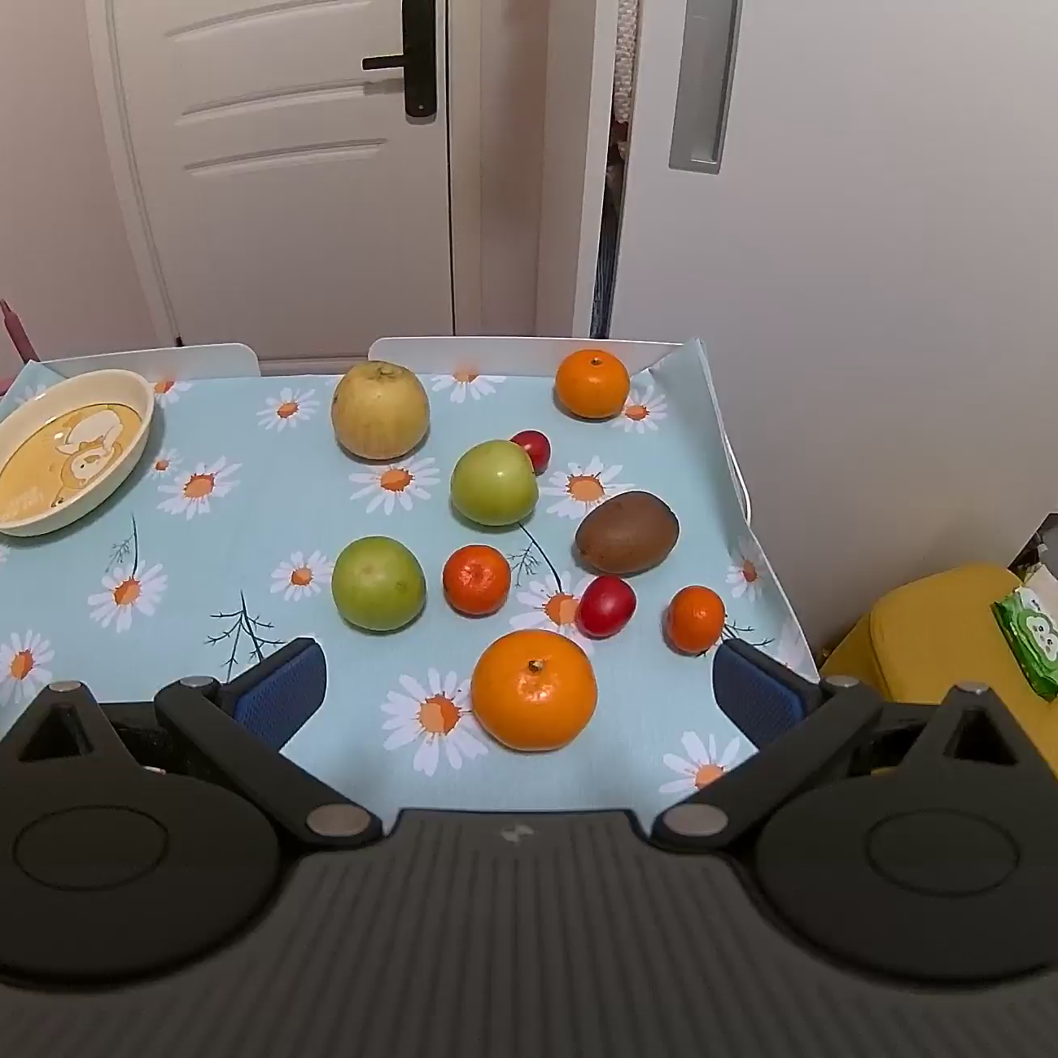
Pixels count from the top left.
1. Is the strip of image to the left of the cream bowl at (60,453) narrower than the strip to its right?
Yes
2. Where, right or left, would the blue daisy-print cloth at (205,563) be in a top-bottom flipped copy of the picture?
Left
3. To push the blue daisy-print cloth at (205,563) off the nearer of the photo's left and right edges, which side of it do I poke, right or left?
Right
